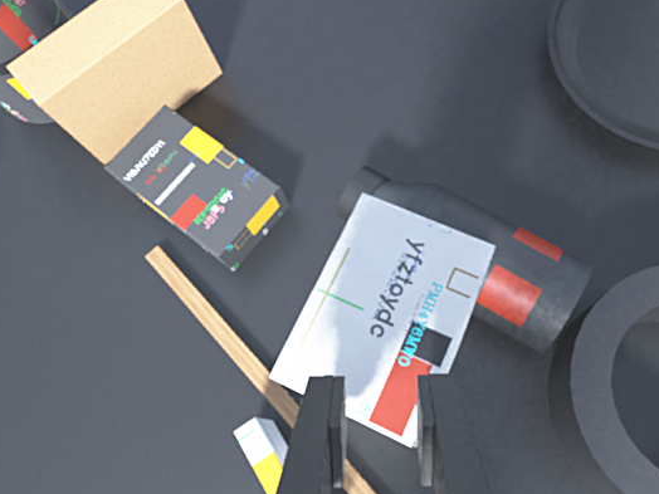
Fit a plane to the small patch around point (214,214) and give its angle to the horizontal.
About 0 deg

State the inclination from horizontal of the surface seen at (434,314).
About 0 deg

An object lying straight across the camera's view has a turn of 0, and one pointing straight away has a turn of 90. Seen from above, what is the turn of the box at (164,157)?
About 39 deg

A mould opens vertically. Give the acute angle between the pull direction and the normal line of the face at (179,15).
About 90 deg

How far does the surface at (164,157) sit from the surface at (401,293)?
About 22.1cm

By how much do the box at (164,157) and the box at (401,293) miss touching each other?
About 8.5cm

